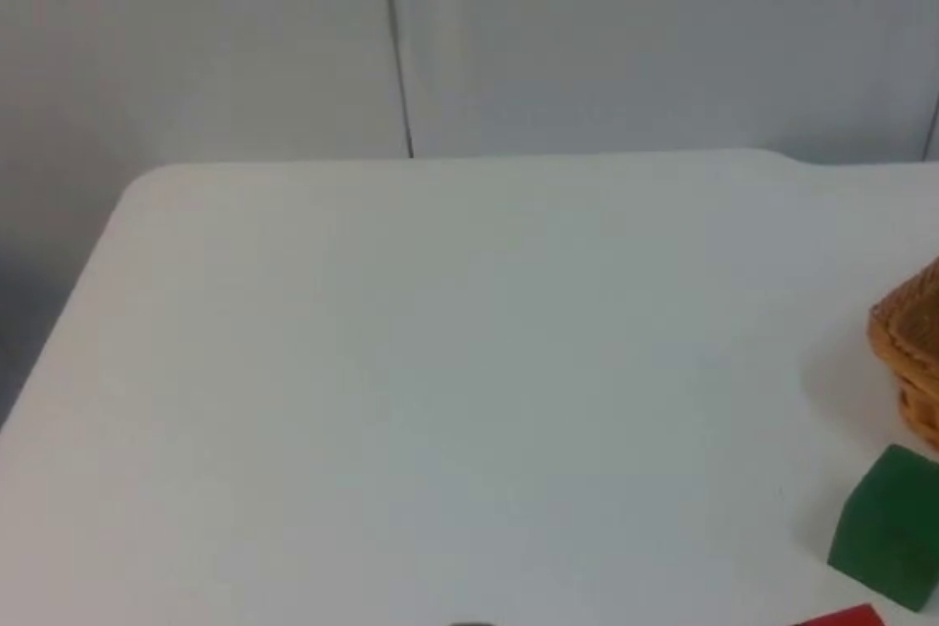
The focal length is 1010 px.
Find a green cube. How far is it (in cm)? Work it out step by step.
Location: (910, 511)
Endpoints: (871, 587), (933, 463)
Apparent size = √((933 - 871)² + (587 - 463)²) = 139 px
Real size ≈ 6.6 cm
Depth = focal length × real size / apparent size = 1010 × 6.6 / 139 = 48.0 cm
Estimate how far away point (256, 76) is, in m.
0.739
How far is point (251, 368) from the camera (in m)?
0.623
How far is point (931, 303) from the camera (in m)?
0.554
